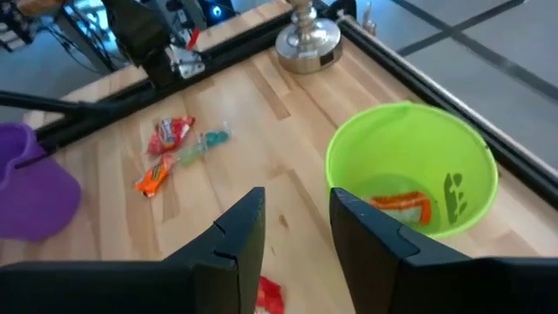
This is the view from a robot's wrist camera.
farther object (pixel (91,76) | pixel (223,199)): Pixel (91,76).
depth offset pixel (83,74) relative to pixel (356,276): 2134 mm.
measured depth of pixel (308,178): 406 mm.
pixel (519,98) distance to camera: 1354 mm.
pixel (192,182) depth value: 448 mm.
estimated 3D distance, pixel (83,74) to pixel (91,76): 109 mm.
